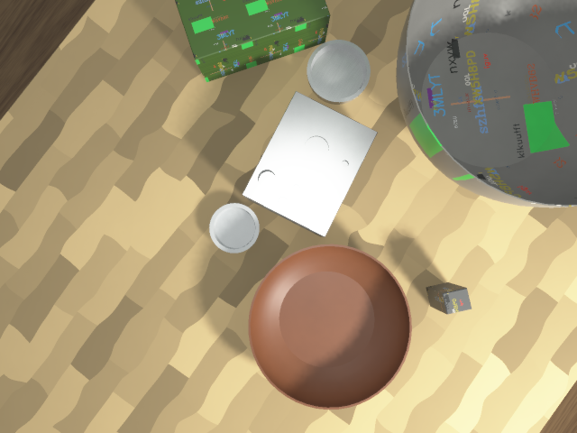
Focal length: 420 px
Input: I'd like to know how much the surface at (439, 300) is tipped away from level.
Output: about 89 deg
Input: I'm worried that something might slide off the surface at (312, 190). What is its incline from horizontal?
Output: about 0 deg
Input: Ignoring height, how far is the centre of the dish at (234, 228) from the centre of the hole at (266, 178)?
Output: about 6 cm
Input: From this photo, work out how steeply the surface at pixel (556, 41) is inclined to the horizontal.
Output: about 46 deg
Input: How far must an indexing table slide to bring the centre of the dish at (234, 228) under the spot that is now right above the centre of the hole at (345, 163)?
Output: about 13 cm
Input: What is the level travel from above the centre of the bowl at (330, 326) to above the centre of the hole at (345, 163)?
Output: about 16 cm
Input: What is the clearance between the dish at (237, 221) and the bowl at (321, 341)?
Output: about 4 cm
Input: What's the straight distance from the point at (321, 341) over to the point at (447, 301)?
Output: about 14 cm
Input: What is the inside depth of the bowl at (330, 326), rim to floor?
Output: about 3 cm
